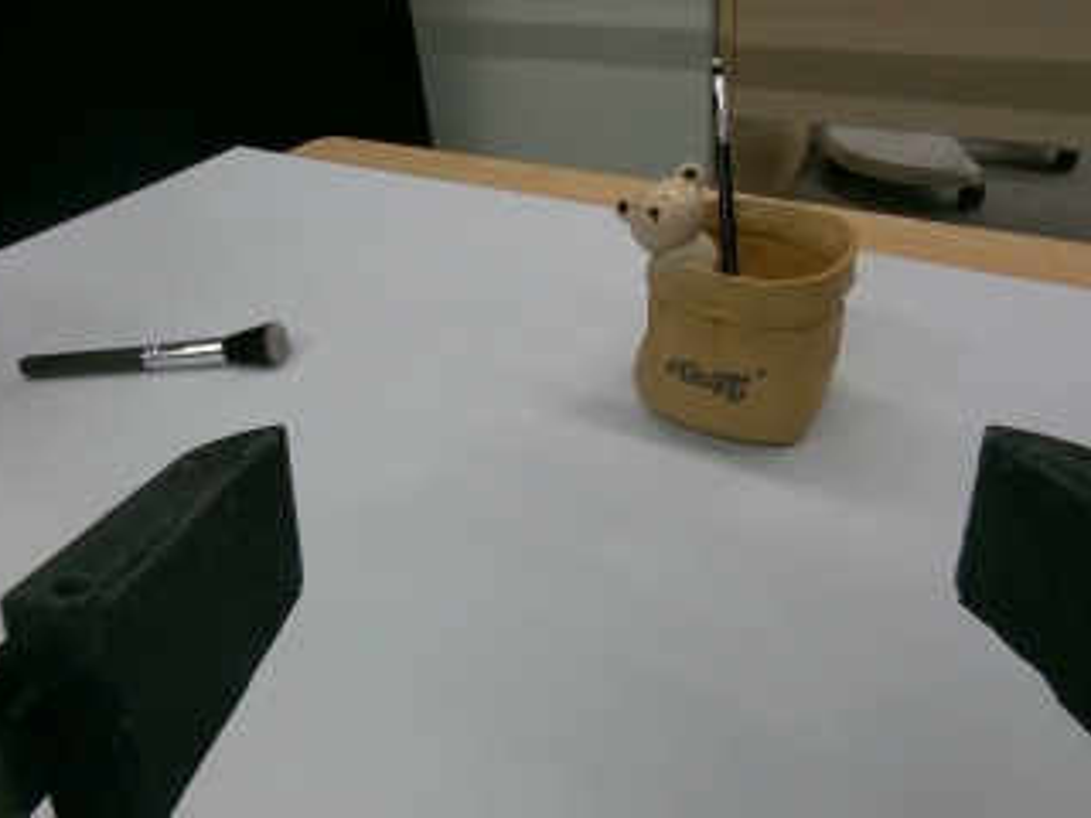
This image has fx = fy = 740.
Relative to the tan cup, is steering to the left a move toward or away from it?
Away from
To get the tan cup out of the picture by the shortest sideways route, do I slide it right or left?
Right
